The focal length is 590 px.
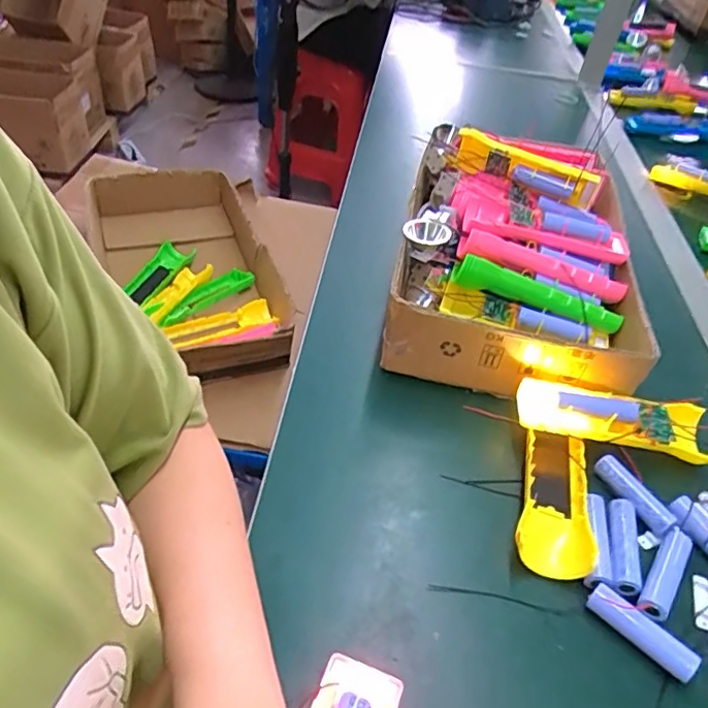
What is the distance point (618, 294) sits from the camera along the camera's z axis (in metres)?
0.54

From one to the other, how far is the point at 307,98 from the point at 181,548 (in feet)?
7.16

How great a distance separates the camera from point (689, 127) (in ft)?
3.31

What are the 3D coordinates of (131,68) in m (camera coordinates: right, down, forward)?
(-0.881, -1.131, 2.342)

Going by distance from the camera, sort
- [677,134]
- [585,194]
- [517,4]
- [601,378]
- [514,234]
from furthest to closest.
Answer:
1. [517,4]
2. [677,134]
3. [585,194]
4. [514,234]
5. [601,378]

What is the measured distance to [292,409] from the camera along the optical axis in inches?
18.64

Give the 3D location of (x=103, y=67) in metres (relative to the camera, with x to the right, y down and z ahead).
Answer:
(-0.944, -1.080, 2.228)

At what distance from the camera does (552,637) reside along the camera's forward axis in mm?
367

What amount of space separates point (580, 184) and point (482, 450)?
1.018 feet

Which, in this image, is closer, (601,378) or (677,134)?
(601,378)

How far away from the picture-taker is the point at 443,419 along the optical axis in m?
0.50

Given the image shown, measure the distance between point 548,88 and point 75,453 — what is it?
1175 millimetres

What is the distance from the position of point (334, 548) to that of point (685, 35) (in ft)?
5.02

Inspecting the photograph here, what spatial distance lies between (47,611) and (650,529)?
0.39 metres

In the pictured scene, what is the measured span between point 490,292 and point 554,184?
6.01 inches

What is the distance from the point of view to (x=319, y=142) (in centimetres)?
218.9

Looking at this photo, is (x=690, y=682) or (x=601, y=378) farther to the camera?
(x=601, y=378)

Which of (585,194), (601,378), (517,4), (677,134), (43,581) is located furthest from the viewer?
(517,4)

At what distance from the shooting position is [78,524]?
21.5 cm

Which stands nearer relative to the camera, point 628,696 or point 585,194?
point 628,696

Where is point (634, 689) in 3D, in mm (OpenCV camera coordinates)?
(164, 196, 345)

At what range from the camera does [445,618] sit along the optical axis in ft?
1.21

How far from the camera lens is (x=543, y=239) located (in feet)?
1.84
